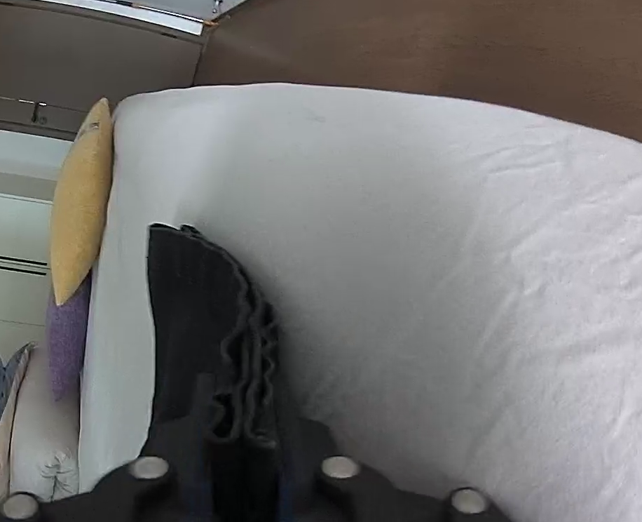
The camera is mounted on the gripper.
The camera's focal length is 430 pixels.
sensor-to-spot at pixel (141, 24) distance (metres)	2.50
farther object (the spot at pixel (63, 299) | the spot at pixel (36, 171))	spot at pixel (36, 171)
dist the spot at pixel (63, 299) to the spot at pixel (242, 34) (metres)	1.85
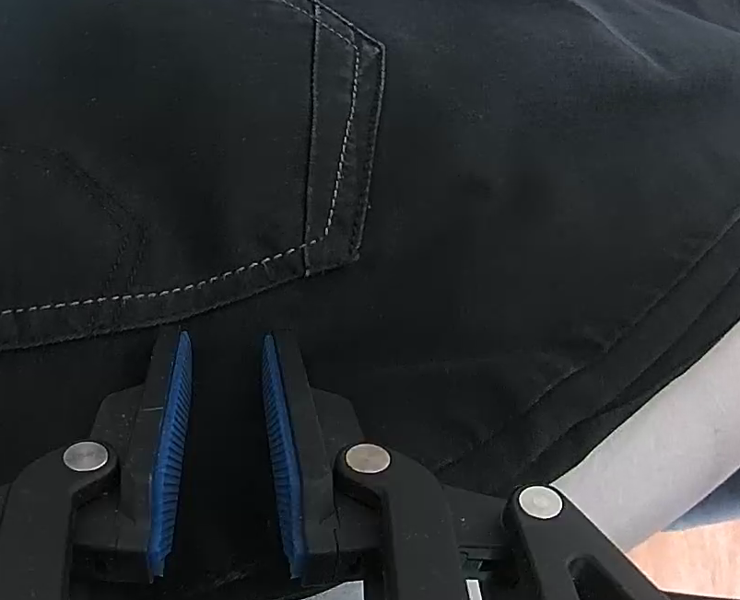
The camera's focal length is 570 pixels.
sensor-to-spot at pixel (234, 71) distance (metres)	0.13
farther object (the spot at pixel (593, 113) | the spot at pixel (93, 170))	spot at pixel (593, 113)
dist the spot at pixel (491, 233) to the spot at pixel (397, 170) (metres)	0.03
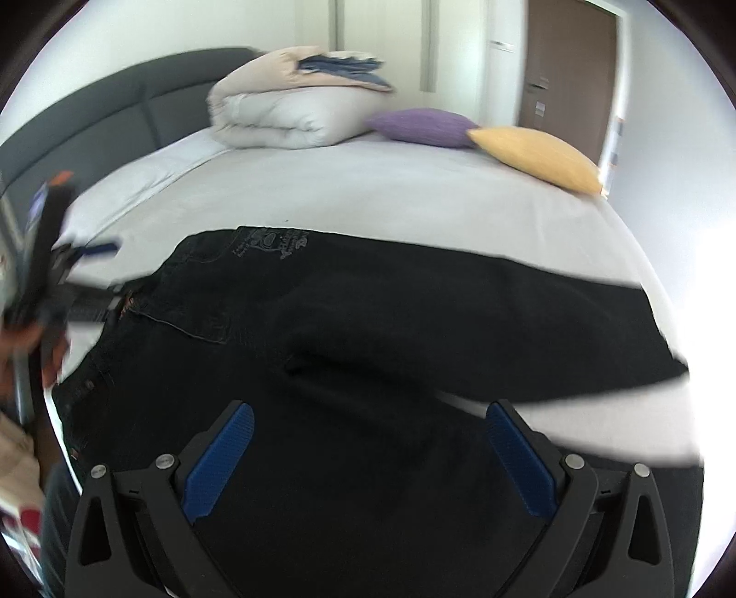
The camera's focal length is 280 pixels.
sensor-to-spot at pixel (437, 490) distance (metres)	0.17
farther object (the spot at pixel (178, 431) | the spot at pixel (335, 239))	spot at pixel (335, 239)
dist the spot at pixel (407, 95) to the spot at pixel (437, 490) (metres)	2.61
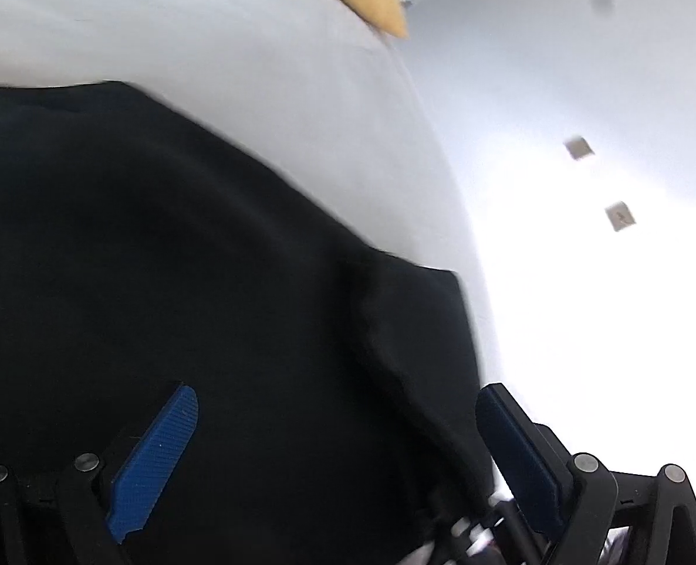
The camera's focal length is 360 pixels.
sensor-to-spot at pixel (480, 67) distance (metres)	1.98
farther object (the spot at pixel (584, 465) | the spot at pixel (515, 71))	spot at pixel (515, 71)
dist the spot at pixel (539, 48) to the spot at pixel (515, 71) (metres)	0.27
